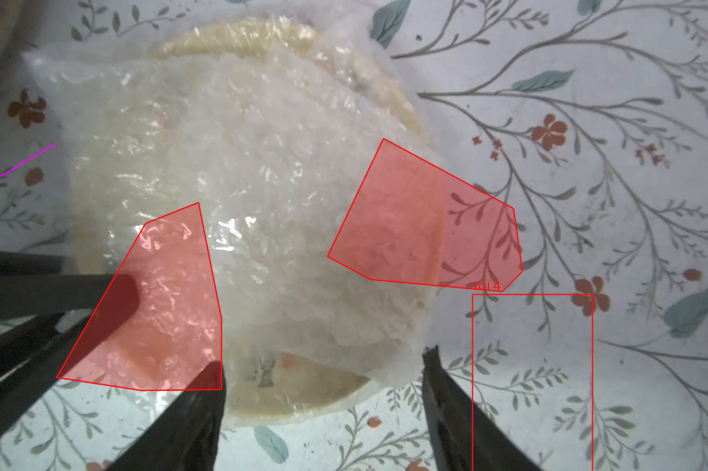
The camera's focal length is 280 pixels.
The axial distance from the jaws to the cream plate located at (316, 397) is 1.5cm.
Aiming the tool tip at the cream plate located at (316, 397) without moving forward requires 0.4cm to the left and 3.1cm down.
